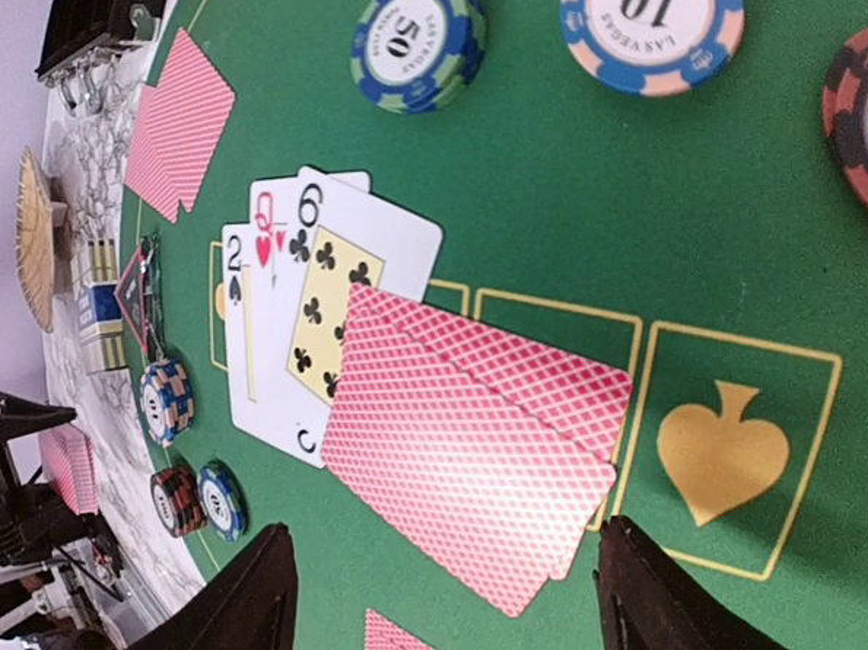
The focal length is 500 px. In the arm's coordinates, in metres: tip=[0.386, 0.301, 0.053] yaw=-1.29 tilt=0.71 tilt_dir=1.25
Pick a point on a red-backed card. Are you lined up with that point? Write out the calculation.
Red-backed card: pixel (495, 496)
Going straight down, the gripper lands at: (529, 486)
Gap right in the image: about -0.011 m
Gap up in the image: about -0.006 m
Image right, in the arm's axes = (cos(yaw), sin(yaw)) = (cos(-1.29), sin(-1.29)) = (0.277, -0.961)
Image up, in the arm's axes = (-sin(yaw), cos(yaw)) = (0.961, 0.277)
Move = gap right * image right + gap up * image up = -0.011 * (0.277, -0.961) + (-0.006) * (0.961, 0.277) = (-0.009, 0.009) m
New position = tip + move = (0.386, 0.301) + (-0.009, 0.009) = (0.377, 0.310) m
Distance to move = sqrt((-0.009)^2 + 0.009^2) = 0.013 m
Lined up (within 0.02 m)? 0.013 < 0.02, so yes
